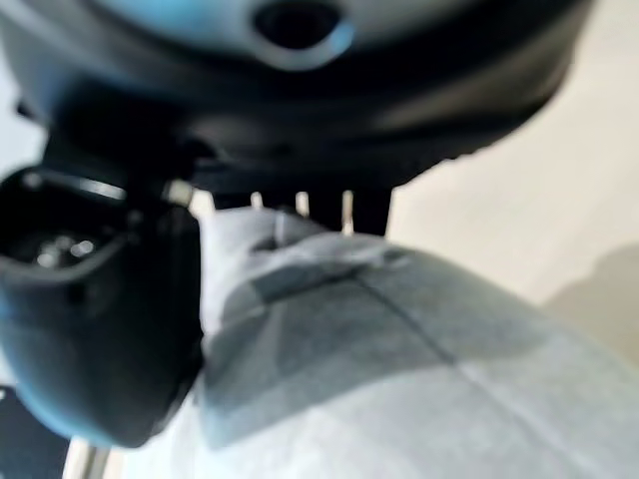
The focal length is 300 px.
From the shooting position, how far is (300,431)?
0.069m

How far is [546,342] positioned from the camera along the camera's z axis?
76 millimetres

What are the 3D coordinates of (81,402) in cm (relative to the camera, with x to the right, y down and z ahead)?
(-4.8, 3.1, 6.1)

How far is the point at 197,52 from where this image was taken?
1.67 inches

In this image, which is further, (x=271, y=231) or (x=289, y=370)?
(x=271, y=231)

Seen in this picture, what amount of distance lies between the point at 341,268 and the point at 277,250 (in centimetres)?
2.3

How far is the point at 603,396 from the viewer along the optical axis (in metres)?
0.067

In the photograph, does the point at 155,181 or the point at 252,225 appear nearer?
the point at 155,181

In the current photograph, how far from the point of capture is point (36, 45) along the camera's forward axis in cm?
4.1

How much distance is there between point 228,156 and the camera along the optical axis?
6.3cm

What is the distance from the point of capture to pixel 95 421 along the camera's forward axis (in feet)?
0.211

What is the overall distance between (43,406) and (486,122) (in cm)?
10.8

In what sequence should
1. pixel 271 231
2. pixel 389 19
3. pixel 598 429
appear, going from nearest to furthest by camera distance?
pixel 389 19, pixel 598 429, pixel 271 231

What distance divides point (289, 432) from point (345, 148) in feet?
0.214

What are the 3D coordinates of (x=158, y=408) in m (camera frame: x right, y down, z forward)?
(-0.039, 0.039, 0.074)

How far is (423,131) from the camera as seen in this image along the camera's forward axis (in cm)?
6.0

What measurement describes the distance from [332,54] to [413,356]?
0.067m
